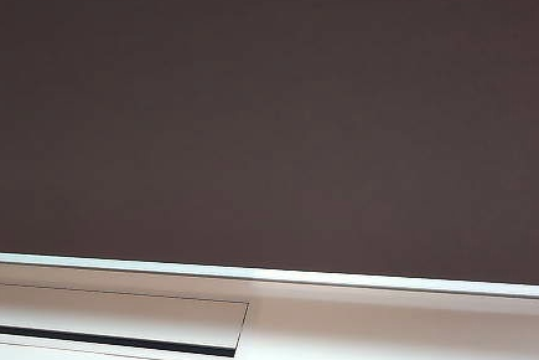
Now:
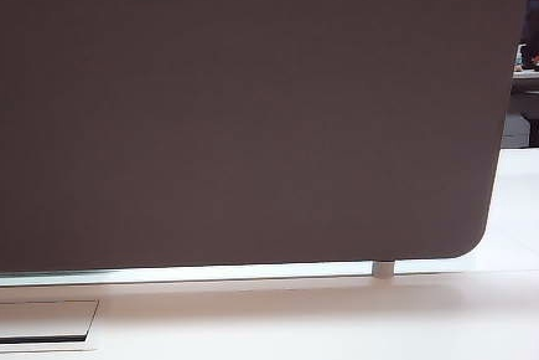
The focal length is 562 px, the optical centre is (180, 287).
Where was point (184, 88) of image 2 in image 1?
[361, 98]
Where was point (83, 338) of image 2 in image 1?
[232, 352]
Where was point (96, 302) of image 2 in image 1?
[245, 304]
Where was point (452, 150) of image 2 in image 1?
out of view
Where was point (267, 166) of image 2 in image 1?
[447, 183]
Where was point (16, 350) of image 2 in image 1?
[167, 359]
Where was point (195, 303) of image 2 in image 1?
[345, 319]
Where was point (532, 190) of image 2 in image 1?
out of view
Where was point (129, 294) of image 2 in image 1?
[277, 298]
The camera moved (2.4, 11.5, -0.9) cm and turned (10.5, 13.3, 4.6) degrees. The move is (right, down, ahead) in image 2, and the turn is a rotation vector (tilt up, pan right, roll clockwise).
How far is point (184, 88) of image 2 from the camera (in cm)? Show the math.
In image 1: (361, 98)
Lens distortion: small
With the camera's turn undone = (361, 98) rotated by (-10.5, -13.3, -4.6) degrees = (210, 205)
Disparity in y = 205 - 88 = 117 px
Pixels from centre = 205 - 287 = -82 px
Depth = (focal length * move down - pixels from centre * move ahead) / disparity = (562 * 11.5 - (-82) * (-0.9)) / 117 = (6463 - 73.8) / 117 = 6389.2 / 117 = 54.6 cm
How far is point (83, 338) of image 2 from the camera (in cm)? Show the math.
In image 1: (232, 352)
Lens distortion: small
With the camera's turn undone = (232, 352) rotated by (-10.5, -13.3, -4.6) degrees = (110, 461)
Disparity in y = 461 - 338 = 123 px
Pixels from centre = 461 - 287 = 174 px
Depth = (focal length * move down - pixels from centre * move ahead) / disparity = (562 * 11.5 - 174 * (-0.9)) / 123 = (6463 - (-156.6)) / 123 = 6619.6 / 123 = 53.8 cm
